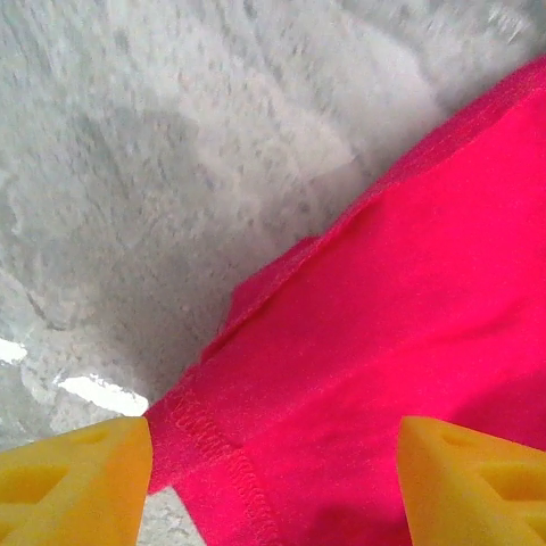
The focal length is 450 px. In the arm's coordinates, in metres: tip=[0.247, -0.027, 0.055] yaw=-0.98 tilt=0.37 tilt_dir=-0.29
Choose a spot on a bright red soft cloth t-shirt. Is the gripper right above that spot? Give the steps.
Bright red soft cloth t-shirt: at (460, 298)
Where the gripper would land: (245, 387)
Offset right in the image ≈ 0.069 m
Offset up in the image ≈ 0.017 m
Image right, in the arm's axes = (cos(yaw), sin(yaw)) = (cos(-0.98), sin(-0.98)) = (0.557, -0.830)
Image up, in the arm's axes = (-sin(yaw), cos(yaw)) = (0.830, 0.557)
Move = offset right * image right + offset up * image up = 0.069 * (0.557, -0.830) + 0.017 * (0.830, 0.557) = (0.053, -0.048) m
Target = tip + move = (0.247, -0.027) + (0.053, -0.048) = (0.300, -0.075) m
Distance to move = sqrt(0.053^2 + (-0.048)^2) = 0.072 m
Lined up (within 0.02 m)? 0.072 >= 0.02, so no
